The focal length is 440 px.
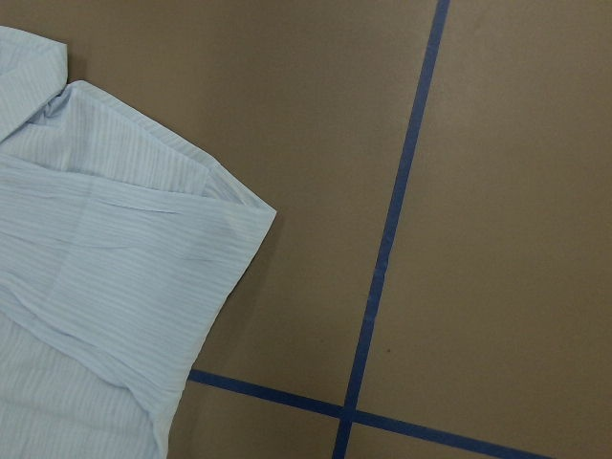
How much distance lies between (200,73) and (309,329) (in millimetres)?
240

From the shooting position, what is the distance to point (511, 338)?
0.358m

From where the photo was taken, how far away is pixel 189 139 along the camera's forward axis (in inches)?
15.07

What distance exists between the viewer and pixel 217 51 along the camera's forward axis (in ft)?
1.276

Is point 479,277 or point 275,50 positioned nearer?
point 479,277

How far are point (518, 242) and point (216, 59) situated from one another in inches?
11.85

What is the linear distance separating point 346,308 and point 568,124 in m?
0.243

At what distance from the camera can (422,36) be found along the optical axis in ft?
1.259

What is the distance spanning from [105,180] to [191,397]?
197 mm

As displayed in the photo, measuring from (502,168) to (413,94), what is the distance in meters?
0.098

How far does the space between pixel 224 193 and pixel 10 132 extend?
19.7 cm

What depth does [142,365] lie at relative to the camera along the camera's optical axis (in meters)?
0.357

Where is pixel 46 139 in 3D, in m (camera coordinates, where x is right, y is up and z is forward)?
(-0.226, 0.077, 0.383)

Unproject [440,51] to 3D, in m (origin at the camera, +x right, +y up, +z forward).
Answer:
(0.115, 0.153, 0.382)

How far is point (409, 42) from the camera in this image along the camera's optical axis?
384 millimetres

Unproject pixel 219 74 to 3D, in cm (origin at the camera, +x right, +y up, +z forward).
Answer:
(-7.7, 13.5, 38.7)

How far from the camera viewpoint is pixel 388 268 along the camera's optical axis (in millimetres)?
367

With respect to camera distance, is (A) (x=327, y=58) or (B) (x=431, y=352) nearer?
(B) (x=431, y=352)

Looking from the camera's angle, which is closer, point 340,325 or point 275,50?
point 340,325

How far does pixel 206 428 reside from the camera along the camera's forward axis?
1.180 ft

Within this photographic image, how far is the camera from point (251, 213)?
1.198 feet
